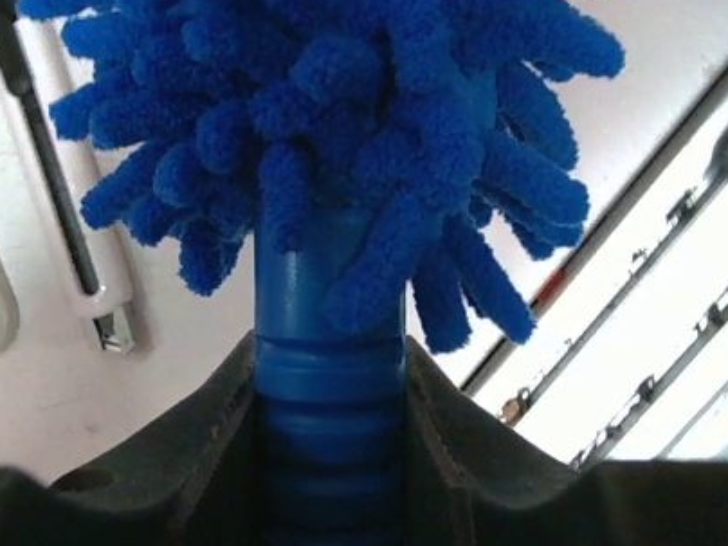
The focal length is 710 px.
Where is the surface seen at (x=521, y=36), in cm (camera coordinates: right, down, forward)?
(2.2, -3.3, 9.9)

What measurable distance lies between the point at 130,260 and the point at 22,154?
0.06 m

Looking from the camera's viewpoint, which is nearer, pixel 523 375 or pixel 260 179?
pixel 260 179

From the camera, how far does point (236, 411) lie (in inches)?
3.89

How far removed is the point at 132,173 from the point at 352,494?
0.195 feet

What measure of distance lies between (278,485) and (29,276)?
0.715 feet

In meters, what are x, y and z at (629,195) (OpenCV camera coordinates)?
(0.090, -0.026, 0.241)

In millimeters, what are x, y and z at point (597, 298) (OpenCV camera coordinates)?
(80, 9, 247)

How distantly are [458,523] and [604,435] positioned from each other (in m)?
0.20

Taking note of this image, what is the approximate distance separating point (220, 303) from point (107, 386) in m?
0.06

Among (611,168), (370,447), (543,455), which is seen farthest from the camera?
(611,168)

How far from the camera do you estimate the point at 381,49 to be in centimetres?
9.7

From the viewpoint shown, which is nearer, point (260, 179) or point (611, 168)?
point (260, 179)

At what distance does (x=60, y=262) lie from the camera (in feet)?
0.88

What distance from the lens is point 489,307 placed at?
11.3 centimetres

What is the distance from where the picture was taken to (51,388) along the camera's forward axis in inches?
11.34

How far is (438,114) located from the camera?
0.313 ft

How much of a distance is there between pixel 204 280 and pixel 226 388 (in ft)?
0.06

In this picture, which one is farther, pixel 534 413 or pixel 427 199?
pixel 534 413

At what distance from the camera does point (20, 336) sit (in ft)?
0.95

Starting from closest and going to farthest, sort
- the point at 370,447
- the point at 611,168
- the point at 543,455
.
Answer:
the point at 543,455 < the point at 370,447 < the point at 611,168

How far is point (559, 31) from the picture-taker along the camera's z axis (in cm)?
10.1

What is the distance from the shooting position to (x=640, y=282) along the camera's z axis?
24.4 centimetres
